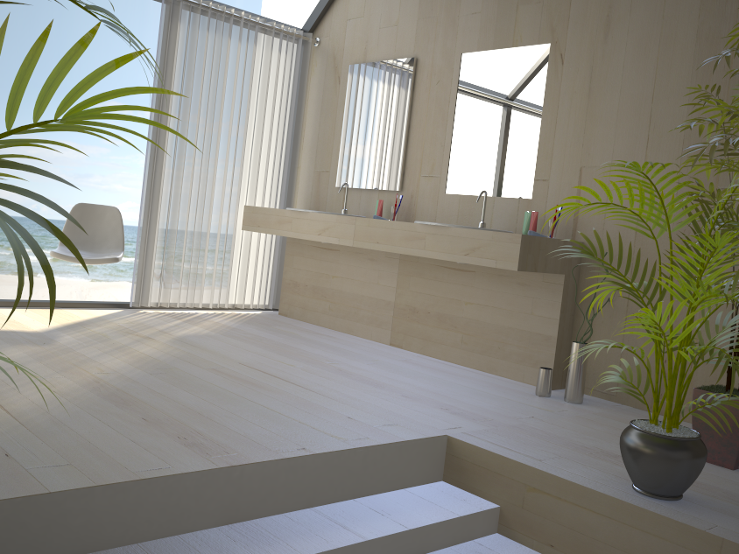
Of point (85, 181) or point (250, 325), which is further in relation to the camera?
point (85, 181)

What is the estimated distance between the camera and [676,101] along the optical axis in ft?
12.0

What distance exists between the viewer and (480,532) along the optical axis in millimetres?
2621

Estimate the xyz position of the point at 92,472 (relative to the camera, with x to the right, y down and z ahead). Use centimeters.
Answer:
(-73, 52, 208)

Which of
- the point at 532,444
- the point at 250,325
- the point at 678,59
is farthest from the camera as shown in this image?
the point at 250,325

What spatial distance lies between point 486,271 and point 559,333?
0.57 metres

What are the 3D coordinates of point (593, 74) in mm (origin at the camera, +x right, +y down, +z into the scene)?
(1171, -1058, 4010)

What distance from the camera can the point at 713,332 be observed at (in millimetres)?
3508

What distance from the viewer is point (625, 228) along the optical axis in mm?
3845

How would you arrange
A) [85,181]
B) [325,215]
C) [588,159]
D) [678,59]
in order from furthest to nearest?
1. [85,181]
2. [325,215]
3. [588,159]
4. [678,59]

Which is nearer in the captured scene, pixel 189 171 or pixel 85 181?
pixel 189 171

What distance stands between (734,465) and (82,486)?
2.22 metres

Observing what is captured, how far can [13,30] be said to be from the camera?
13.7 m

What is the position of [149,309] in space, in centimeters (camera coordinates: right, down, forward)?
(-149, 22, 526)

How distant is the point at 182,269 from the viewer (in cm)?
525

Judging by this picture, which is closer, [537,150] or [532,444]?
[532,444]

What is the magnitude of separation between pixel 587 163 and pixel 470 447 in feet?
6.19

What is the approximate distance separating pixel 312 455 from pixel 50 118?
1345 centimetres

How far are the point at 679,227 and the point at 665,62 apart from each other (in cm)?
172

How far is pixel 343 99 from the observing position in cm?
551

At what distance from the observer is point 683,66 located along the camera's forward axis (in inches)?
144

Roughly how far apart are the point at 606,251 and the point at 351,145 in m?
2.13

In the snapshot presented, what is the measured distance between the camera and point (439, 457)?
2850mm
